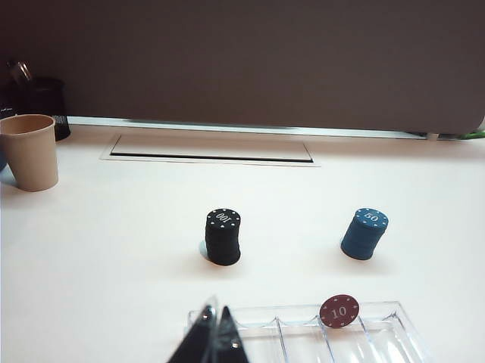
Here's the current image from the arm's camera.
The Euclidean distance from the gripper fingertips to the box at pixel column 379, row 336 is twenty-nine centimetres.
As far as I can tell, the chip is thirty-two centimetres from the camera.
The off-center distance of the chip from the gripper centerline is nine centimetres to the right.
